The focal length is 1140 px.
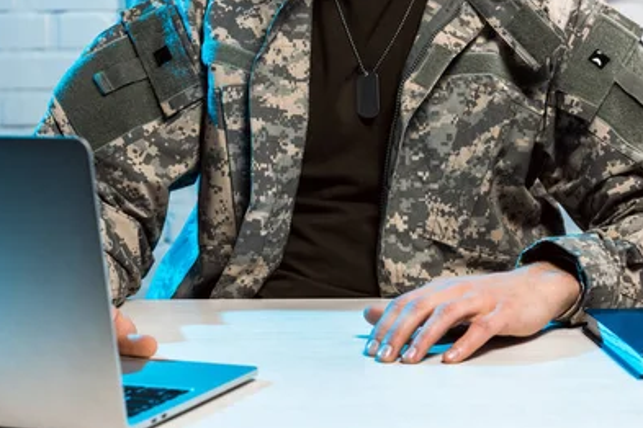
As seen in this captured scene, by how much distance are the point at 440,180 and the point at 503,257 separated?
13 cm

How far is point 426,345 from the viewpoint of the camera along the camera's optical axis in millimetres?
867

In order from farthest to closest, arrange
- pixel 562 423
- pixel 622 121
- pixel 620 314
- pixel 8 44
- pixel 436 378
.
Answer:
1. pixel 8 44
2. pixel 622 121
3. pixel 620 314
4. pixel 436 378
5. pixel 562 423

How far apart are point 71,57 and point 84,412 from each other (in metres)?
1.67

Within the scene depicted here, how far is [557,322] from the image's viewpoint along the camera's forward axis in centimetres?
103

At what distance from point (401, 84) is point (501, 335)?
0.46m

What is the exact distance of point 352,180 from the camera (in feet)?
4.53

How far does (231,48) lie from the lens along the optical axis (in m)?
1.36

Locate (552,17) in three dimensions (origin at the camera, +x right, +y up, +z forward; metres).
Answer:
(0.27, 0.23, 1.34)

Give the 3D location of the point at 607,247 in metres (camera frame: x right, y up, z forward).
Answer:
(0.27, -0.03, 1.07)

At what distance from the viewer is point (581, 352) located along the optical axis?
91cm

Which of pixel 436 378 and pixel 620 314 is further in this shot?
pixel 620 314

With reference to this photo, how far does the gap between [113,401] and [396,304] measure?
13.5 inches

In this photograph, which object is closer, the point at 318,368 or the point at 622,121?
the point at 318,368

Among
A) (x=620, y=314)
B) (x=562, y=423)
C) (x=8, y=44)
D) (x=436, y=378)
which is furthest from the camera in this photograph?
(x=8, y=44)

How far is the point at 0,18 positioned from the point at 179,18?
0.95 m

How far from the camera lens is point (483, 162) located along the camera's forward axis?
1346mm

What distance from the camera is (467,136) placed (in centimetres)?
133

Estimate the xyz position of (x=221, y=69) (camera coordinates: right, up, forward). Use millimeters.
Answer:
(-119, 172, 1351)

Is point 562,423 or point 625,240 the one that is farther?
point 625,240

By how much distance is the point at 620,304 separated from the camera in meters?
1.06

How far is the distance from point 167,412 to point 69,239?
6.4 inches

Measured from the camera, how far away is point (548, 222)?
1.46 metres
